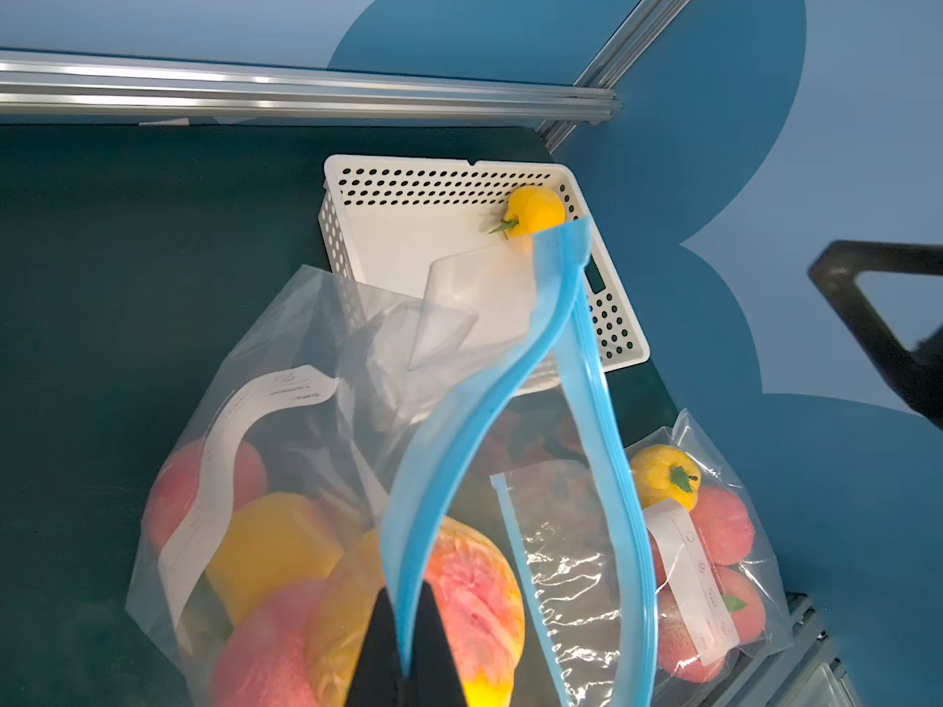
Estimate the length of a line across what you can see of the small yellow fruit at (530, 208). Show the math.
Actual size ~ 7.0 cm
Opposite edges: (504, 217), (561, 198)
Size in pixels = sqrt((561 - 504)**2 + (217 - 198)**2) = 60 px
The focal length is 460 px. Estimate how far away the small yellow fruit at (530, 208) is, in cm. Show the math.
Distance = focal length * actual size / size in pixels = 460 * 7.0 / 60 = 53.7 cm
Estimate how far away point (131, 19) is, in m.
0.392
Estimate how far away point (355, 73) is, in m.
0.519
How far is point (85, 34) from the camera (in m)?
0.387
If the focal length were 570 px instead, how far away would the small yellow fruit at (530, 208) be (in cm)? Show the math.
Distance = focal length * actual size / size in pixels = 570 * 7.0 / 60 = 66.5 cm
